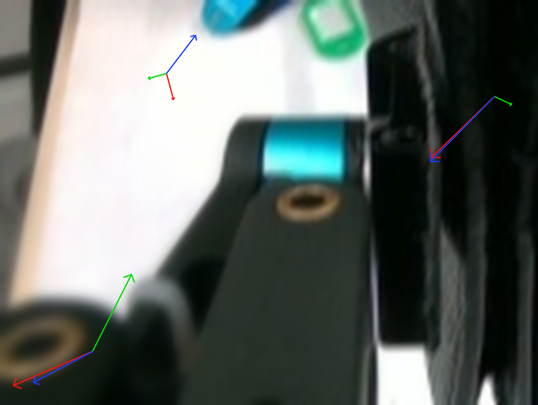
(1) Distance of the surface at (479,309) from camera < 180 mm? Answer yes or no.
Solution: yes
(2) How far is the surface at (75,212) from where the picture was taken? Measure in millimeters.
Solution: roughly 265 mm
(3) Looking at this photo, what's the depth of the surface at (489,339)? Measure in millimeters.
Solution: roughly 99 mm
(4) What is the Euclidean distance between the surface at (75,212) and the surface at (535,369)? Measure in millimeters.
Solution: roughly 197 mm
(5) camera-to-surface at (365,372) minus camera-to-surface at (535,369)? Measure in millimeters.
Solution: roughly -40 mm
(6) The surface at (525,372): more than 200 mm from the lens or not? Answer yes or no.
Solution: no
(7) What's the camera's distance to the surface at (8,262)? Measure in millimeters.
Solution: roughly 415 mm
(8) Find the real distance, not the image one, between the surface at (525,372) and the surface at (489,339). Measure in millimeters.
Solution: roughly 7 mm
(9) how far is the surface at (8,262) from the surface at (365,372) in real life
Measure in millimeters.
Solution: roughly 384 mm
